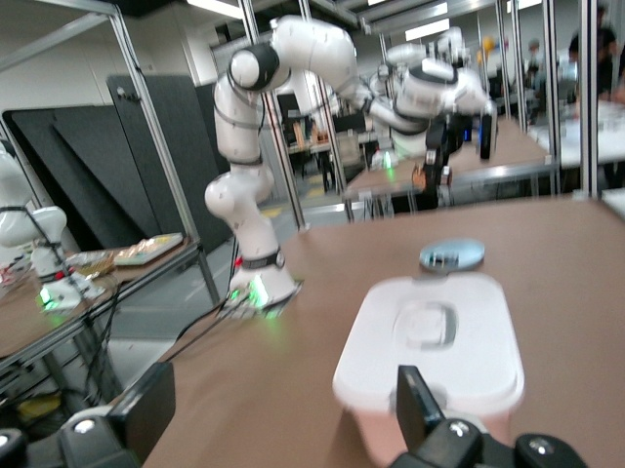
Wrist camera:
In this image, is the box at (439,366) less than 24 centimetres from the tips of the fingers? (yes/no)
no
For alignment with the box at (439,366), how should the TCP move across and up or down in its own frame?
right by 15.6 centimetres / down by 12.0 centimetres
